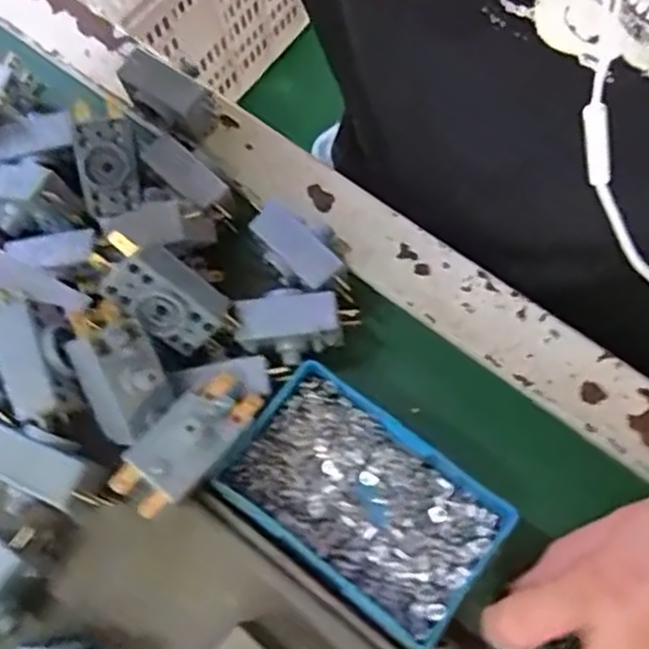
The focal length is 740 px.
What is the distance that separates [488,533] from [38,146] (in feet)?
0.94

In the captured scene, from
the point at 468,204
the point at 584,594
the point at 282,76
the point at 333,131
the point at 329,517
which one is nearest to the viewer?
the point at 584,594

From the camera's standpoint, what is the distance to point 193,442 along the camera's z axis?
0.29m

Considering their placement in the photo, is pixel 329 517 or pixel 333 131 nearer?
pixel 329 517

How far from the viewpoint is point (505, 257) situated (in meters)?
0.37

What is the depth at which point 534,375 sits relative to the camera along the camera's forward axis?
34.0 cm

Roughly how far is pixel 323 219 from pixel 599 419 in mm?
167

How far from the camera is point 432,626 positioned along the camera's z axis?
0.30m

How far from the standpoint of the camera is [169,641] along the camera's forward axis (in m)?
0.29

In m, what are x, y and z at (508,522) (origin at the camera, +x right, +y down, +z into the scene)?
(0.078, 0.084, 0.305)

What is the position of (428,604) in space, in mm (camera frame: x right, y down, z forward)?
(44, 117, 303)

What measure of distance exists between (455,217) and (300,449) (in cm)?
14.5

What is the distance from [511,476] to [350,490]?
0.07 m

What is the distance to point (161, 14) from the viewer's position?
3.255 feet

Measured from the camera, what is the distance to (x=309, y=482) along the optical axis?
331 mm

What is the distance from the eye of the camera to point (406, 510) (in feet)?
1.07

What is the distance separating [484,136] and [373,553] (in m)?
0.19

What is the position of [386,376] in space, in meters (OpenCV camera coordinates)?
(0.030, 0.025, 0.353)

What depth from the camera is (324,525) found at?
0.32 meters

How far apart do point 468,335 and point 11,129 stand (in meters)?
0.26

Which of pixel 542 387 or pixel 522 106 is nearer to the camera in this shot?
pixel 522 106

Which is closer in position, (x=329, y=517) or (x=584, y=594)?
(x=584, y=594)

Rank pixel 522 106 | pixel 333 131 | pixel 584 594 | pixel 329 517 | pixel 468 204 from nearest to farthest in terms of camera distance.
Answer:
pixel 584 594, pixel 522 106, pixel 329 517, pixel 468 204, pixel 333 131
